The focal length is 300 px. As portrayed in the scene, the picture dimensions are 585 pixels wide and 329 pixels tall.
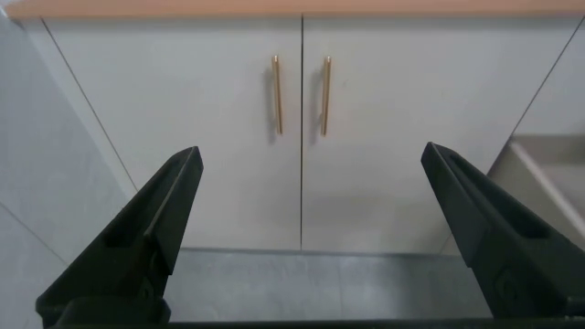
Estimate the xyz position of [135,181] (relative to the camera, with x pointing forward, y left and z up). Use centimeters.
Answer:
(70.8, 37.3, -3.0)

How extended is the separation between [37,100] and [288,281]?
2.647 ft

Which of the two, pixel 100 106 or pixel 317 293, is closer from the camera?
pixel 100 106

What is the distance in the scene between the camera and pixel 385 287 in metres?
0.966

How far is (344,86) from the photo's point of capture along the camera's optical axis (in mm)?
517

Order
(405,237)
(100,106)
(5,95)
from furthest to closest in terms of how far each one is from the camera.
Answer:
(405,237) → (100,106) → (5,95)

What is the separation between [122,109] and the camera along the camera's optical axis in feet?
1.852

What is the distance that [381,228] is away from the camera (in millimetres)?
835

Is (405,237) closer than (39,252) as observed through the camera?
No

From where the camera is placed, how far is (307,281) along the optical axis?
3.238 ft

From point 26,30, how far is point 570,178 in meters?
1.105

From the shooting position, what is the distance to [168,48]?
1.559 ft

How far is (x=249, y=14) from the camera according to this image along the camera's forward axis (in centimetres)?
43.0

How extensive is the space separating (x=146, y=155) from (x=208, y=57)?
29.1 centimetres

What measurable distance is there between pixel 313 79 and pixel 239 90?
0.131 m

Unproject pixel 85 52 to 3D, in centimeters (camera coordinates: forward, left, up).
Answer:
(48.7, 34.2, 19.2)

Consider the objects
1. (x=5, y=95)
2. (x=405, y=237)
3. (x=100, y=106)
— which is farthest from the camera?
(x=405, y=237)

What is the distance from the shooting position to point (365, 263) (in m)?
1.027

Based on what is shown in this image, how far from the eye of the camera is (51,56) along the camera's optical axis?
0.494m

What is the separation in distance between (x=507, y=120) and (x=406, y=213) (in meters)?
0.322

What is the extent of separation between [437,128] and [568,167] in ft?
1.115

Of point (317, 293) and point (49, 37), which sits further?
point (317, 293)

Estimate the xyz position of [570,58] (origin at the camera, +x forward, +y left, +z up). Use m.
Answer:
(0.472, -0.444, 0.176)
